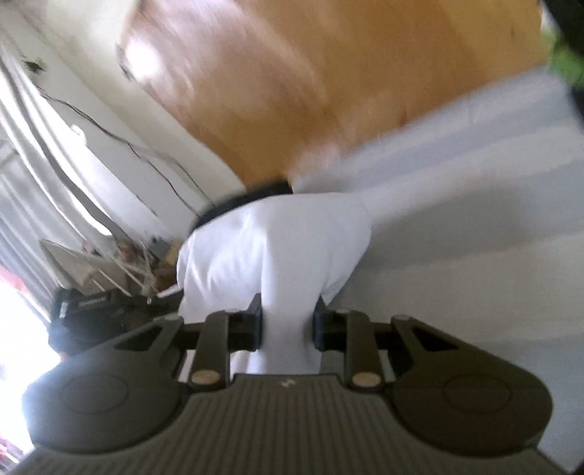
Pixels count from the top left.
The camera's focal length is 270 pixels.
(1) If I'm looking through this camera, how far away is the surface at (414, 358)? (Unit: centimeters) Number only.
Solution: 6.2
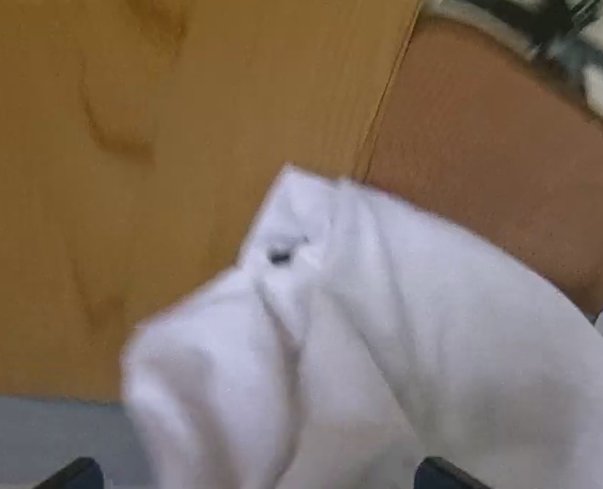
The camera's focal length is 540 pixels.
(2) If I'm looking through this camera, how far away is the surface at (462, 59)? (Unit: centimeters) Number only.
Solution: 20.5
